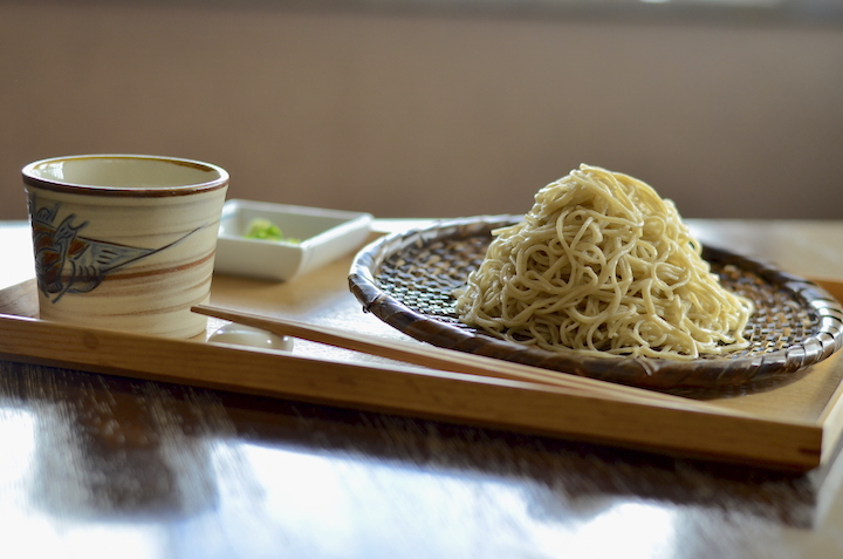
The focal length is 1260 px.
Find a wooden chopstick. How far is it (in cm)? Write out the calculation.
Pixel: (450, 361)
Opposite edges: (192, 309), (731, 413)
Span in pixels = sqrt((731 - 192)^2 + (413 - 309)^2) = 549 px
Actual span ≈ 21.2 cm
Distance from the camera = focal length * actual span / span in pixels = 1260 * 21.2 / 549 = 48.7 cm
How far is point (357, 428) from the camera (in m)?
0.479
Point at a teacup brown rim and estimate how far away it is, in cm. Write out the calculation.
Pixel: (127, 191)
Opposite edges: (24, 177), (227, 179)
Span in pixels = sqrt((227 - 24)^2 + (179 - 177)^2) = 203 px
Actual span ≈ 8.3 cm
Distance from the camera = focal length * actual span / span in pixels = 1260 * 8.3 / 203 = 51.5 cm
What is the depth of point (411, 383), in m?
0.475
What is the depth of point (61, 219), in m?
0.512
